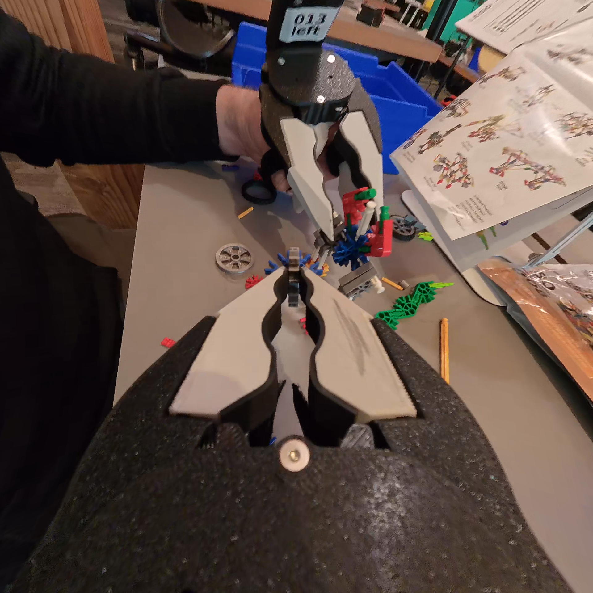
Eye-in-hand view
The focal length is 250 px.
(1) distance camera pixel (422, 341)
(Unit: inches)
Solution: 9.8 in
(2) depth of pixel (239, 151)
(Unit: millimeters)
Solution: 299 mm
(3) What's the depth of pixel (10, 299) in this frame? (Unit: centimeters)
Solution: 17.8 cm
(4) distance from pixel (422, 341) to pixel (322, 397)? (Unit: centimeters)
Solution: 21.5 cm
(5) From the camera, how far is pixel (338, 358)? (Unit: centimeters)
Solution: 7.9 cm
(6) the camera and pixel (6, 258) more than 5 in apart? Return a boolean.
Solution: true
